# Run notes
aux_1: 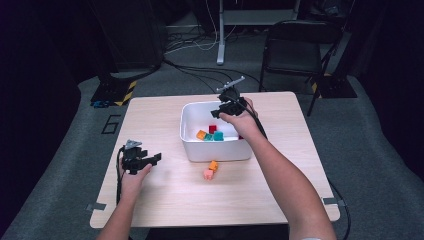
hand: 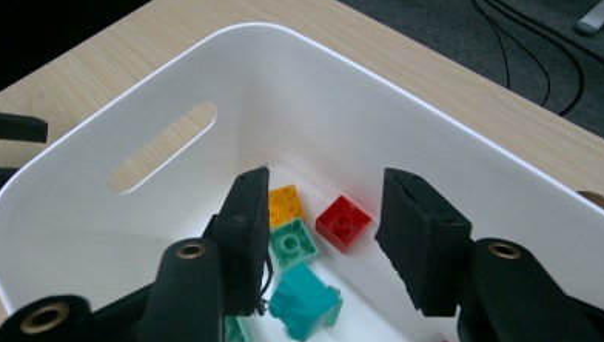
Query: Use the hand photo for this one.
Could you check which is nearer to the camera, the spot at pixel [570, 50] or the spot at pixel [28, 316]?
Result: spot at pixel [28, 316]
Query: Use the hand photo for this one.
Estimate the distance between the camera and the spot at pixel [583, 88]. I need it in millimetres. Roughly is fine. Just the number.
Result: 1161
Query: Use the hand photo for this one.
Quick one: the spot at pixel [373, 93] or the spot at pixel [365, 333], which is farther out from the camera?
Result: spot at pixel [365, 333]
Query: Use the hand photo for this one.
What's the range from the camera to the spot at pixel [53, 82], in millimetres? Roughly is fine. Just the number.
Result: 386
